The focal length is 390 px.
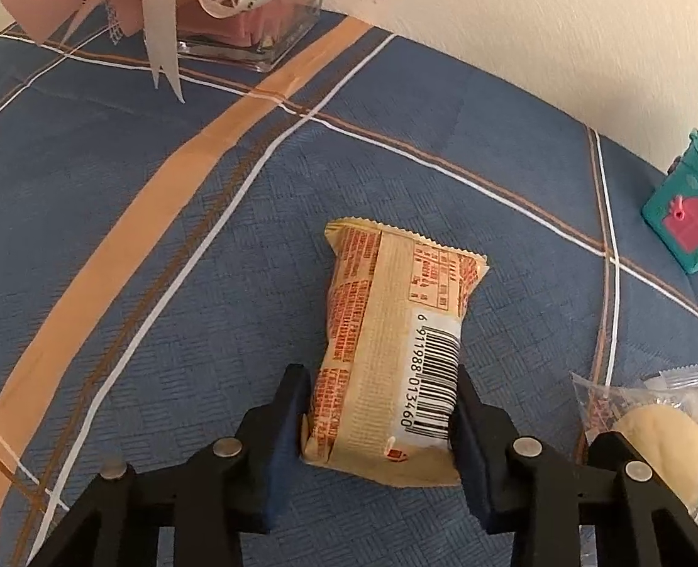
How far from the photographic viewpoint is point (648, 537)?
0.041 m

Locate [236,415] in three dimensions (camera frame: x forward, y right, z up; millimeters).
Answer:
(125, -39, -46)

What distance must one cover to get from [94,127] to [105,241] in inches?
3.45

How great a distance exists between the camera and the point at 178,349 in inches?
5.18

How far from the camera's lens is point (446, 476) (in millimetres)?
92

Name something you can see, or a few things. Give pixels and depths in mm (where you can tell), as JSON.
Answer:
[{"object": "blue plaid tablecloth", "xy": [122, 297], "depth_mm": 136}, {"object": "orange snack packet", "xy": [396, 353], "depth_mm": 99}, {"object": "glass vase", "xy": [248, 33]}]

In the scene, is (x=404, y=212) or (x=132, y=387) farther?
(x=404, y=212)

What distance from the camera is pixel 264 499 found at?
66 millimetres

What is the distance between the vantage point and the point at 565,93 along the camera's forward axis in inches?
10.49

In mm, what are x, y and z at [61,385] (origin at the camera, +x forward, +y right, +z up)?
(114, -111, -39)

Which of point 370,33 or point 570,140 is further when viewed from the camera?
point 370,33

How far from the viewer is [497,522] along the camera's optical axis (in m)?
0.062

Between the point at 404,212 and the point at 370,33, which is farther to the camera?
the point at 370,33

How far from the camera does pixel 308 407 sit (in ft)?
0.339

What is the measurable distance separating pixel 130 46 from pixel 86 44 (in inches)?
2.18

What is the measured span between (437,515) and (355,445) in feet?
0.198

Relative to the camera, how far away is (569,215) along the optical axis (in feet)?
0.663

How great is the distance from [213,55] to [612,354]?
0.304 m
